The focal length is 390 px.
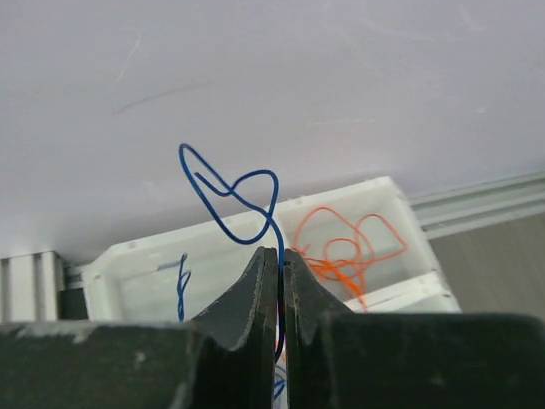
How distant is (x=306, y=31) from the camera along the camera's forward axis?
0.743 feet

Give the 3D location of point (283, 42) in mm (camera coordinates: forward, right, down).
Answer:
(230, 7, -94)

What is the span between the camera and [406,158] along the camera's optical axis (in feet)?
1.36

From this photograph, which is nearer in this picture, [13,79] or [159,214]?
[13,79]

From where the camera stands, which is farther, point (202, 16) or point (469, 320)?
point (202, 16)

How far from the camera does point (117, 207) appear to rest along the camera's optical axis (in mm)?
364

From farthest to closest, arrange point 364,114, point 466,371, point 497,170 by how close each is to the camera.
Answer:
1. point 497,170
2. point 364,114
3. point 466,371

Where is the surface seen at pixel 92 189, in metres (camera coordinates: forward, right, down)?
(0.326, -0.147, -0.012)

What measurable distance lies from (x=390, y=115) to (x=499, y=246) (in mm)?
281

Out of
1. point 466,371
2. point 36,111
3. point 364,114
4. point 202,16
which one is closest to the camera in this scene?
point 466,371

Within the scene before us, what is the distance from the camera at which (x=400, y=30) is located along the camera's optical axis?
0.24 m

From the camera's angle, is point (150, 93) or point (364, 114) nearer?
point (150, 93)

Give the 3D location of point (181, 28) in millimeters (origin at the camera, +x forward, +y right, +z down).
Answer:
(206, -47, -91)

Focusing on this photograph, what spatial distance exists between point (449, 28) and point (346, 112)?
9.2cm

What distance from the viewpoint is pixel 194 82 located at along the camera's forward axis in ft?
0.80

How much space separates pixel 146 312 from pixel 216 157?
18.5 centimetres

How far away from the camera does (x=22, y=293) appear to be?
392 millimetres

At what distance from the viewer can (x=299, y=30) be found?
8.83 inches

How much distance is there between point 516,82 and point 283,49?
22.4 centimetres

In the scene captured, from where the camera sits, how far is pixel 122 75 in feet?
0.74

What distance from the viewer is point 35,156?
0.888 ft

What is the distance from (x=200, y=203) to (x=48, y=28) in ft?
0.74

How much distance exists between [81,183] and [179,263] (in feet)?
0.46
